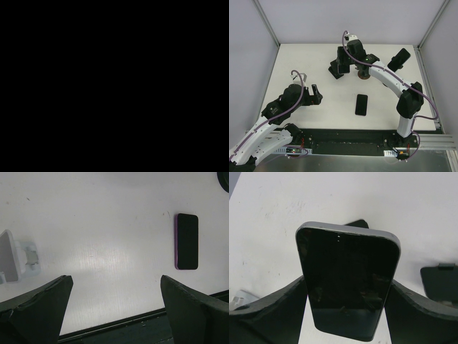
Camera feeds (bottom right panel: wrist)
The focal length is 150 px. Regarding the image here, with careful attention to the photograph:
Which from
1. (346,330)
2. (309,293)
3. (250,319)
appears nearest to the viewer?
(250,319)

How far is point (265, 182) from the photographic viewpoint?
1.628ft

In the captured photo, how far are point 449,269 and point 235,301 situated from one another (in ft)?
1.622

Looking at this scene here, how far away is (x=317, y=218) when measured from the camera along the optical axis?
422mm

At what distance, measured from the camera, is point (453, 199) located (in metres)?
0.335

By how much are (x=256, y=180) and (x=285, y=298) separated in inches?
21.98

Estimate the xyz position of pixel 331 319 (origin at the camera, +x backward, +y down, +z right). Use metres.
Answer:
(-0.163, 0.065, -0.013)

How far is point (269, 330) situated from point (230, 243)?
1.758ft

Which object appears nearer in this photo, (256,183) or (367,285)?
(367,285)

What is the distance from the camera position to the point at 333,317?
16.0cm

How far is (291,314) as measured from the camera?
10.4 centimetres

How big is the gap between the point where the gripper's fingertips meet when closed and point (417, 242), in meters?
0.259

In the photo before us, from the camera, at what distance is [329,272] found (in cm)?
12.0

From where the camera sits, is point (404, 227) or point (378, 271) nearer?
point (378, 271)

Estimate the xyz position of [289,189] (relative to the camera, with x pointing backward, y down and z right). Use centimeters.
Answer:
(-46.5, -20.5, -16.2)

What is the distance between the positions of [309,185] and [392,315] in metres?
0.437

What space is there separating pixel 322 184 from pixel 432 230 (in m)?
0.309

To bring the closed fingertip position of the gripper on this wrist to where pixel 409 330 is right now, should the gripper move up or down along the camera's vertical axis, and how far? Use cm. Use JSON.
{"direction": "down", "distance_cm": 2.1}

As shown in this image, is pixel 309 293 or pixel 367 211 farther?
pixel 367 211

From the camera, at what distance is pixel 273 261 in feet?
1.442

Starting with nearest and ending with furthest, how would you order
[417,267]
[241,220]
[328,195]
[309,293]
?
[309,293] → [417,267] → [328,195] → [241,220]

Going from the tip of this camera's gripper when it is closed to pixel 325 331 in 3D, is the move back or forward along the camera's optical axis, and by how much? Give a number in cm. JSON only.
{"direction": "forward", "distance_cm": 3.5}

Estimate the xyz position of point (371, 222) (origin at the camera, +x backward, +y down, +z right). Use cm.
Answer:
(-37.9, -8.8, 6.8)

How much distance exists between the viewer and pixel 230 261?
0.484 m

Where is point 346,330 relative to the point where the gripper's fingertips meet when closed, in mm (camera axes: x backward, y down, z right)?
(-25, 63, 0)

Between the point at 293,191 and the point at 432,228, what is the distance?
0.390 meters

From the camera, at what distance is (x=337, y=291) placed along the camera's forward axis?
0.434 ft
